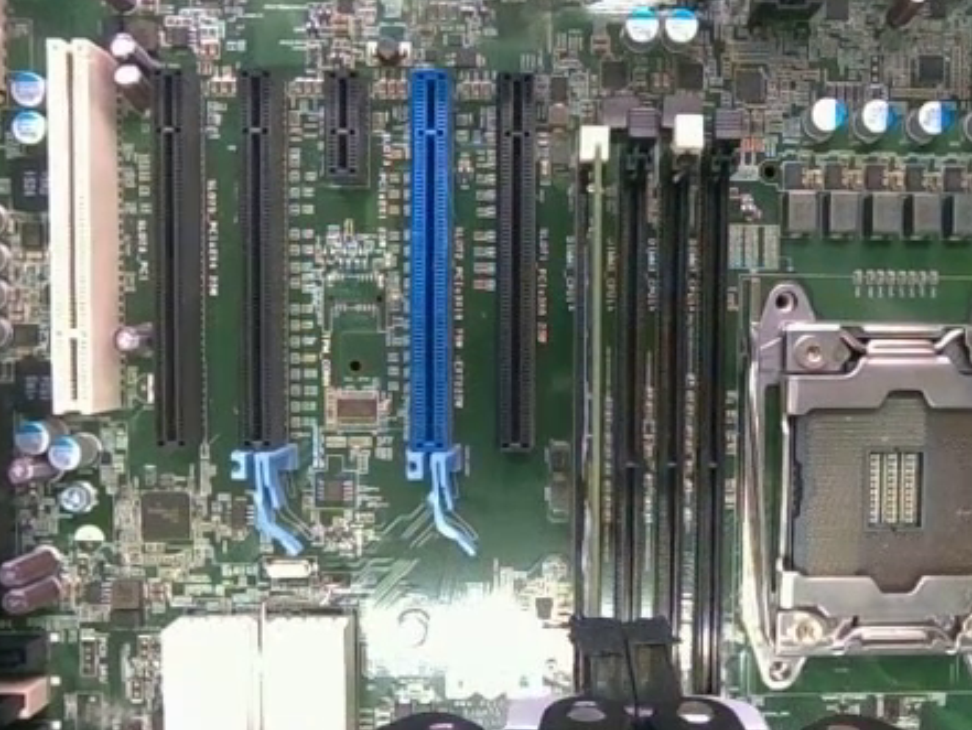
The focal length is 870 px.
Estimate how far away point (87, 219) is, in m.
0.199
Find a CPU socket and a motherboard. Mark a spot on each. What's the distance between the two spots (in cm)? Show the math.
CPU socket: pixel (893, 519), depth: about 22.0 cm
Motherboard: pixel (479, 276), depth: about 21.6 cm
Gap in the image plane: about 12.1 cm
Depth gap = 22.0 - 21.6 = 0.4 cm
Total distance = sqrt(gap in the image plane^2 + depth gap^2) = sqrt(12.1^2 + 0.4^2) = 12.1 cm
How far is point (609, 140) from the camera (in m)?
0.197
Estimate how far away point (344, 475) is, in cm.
21.7
